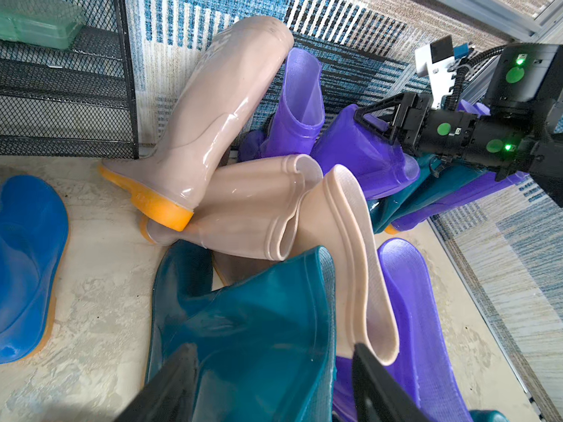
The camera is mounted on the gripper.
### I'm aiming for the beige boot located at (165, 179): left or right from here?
Looks like left.

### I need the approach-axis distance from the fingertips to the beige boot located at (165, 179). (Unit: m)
Approximately 0.224 m.

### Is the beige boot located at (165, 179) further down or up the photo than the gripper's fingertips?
The beige boot located at (165, 179) is further up in the photo.

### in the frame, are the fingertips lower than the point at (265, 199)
Yes.

